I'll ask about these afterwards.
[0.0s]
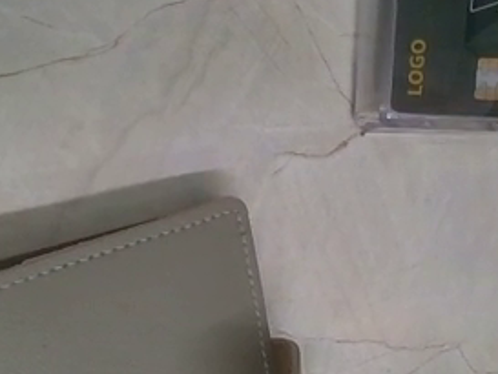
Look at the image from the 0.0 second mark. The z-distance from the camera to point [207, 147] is 0.186 m.
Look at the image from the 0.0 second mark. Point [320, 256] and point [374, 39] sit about 0.065 m from each other.
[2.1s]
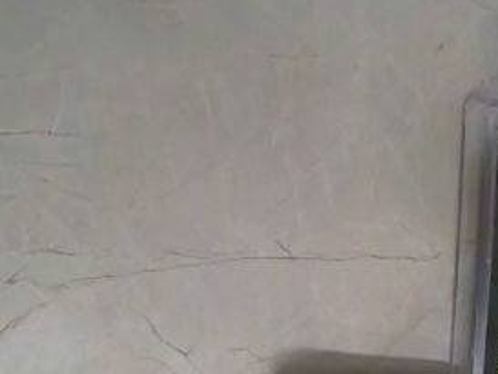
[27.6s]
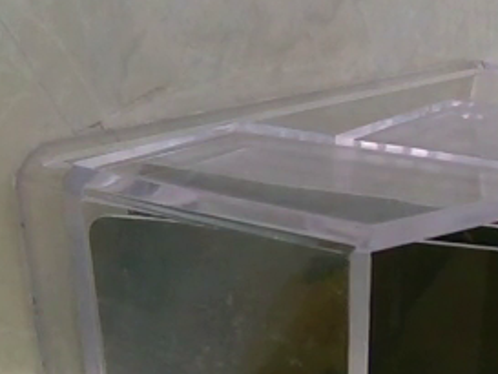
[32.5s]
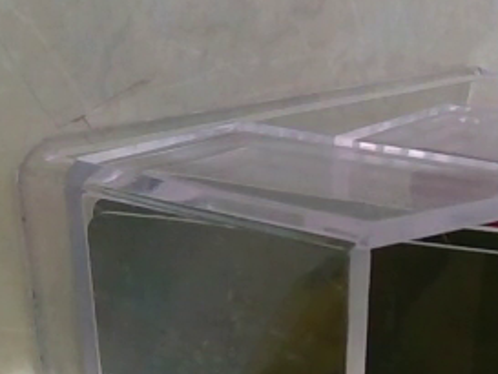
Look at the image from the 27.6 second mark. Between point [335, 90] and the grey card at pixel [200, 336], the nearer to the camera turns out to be the grey card at pixel [200, 336].
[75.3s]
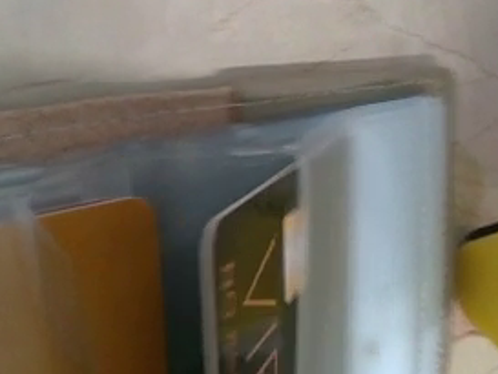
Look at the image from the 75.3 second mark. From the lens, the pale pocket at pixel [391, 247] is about 0.128 m away.
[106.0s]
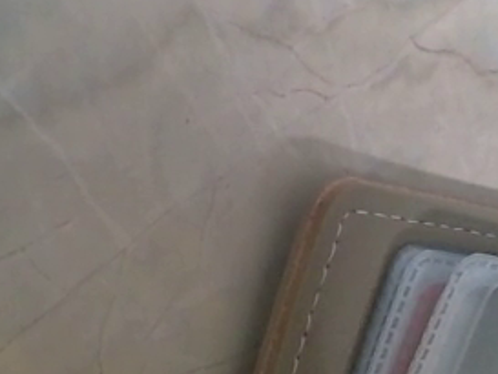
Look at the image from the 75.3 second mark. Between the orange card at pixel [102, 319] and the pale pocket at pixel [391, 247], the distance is 0.064 m.
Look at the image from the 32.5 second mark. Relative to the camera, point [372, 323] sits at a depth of 0.084 m.
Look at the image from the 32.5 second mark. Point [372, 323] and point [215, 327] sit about 0.020 m from each other.
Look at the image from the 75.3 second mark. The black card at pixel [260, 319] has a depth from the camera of 0.083 m.
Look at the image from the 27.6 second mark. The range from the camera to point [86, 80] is 0.096 m.
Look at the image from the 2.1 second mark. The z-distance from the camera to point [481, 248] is 0.240 m.
